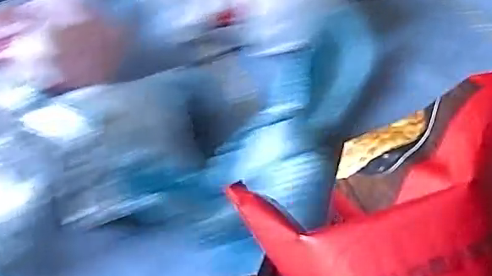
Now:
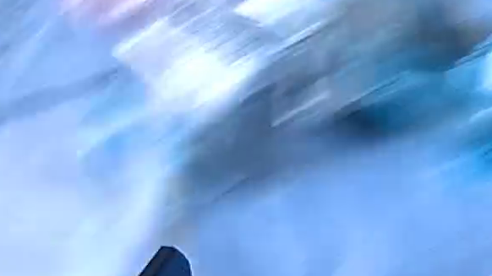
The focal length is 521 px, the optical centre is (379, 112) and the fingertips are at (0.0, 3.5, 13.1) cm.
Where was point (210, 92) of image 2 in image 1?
[3, 212]
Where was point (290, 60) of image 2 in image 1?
[64, 175]
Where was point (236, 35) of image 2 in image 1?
[17, 157]
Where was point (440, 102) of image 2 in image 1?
[200, 195]
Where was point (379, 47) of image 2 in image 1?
[137, 156]
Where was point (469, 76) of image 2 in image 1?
[224, 169]
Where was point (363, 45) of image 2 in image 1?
[123, 155]
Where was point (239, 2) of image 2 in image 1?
[19, 122]
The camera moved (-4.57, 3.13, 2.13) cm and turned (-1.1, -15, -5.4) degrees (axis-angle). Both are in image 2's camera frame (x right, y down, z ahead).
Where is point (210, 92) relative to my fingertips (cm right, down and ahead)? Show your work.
Same point in image 1: (3, 212)
Lens distortion: too large to triangulate
Estimated depth: about 17.7 cm
Right of the camera: about -5.9 cm
Down from the camera: about -0.7 cm
From the fingertips = (right, down, depth) - fingertips = (-5.9, -0.7, 17.7) - (0.0, 3.5, 13.1) = (-5.9, -4.2, 4.6) cm
Between the fingers? no
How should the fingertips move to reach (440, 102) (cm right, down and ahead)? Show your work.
Same point in image 1: (200, 195)
Lens distortion: too large to triangulate
Estimated depth: about 20.0 cm
Right of the camera = (x - centre x) * depth / focal length = (440 - 379) * 20.0 / 521 = 2.3 cm
Down from the camera = (y - centre y) * depth / focal length = (102 - 112) * 20.0 / 521 = -0.4 cm
From the fingertips = (right, down, depth) - fingertips = (2.3, -0.4, 20.0) - (0.0, 3.5, 13.1) = (2.3, -3.9, 6.9) cm
Between the fingers? no
